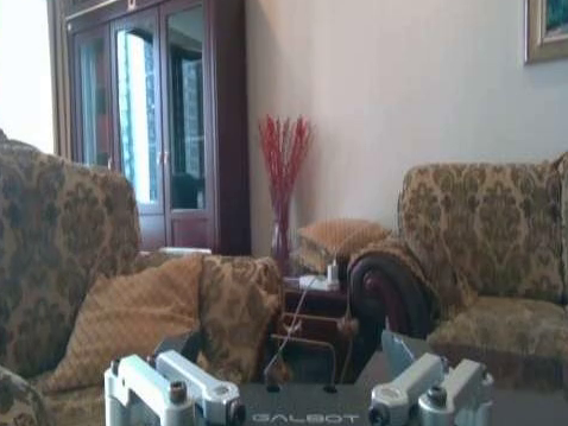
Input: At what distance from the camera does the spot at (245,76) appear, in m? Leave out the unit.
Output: 2.944
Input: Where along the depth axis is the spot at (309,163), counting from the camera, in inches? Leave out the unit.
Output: 109.3
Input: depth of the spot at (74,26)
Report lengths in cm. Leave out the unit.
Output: 318.2
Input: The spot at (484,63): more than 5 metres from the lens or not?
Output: No
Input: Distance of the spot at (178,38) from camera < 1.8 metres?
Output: No
